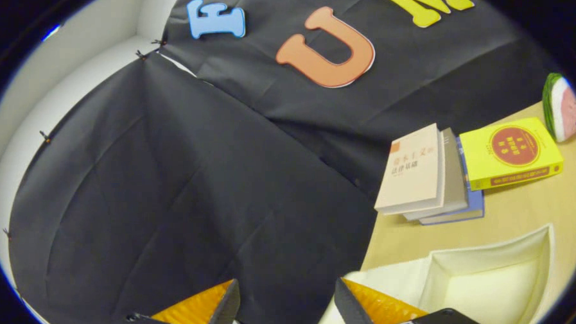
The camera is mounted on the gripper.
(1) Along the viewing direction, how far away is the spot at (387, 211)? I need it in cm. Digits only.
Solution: 46.2
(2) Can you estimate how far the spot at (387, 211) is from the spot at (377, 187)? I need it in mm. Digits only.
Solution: 523
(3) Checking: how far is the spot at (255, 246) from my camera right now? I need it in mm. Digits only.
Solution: 845
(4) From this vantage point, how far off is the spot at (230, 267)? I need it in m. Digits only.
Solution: 0.784
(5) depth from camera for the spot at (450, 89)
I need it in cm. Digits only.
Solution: 48.8
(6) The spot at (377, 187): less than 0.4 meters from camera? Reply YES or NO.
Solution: NO
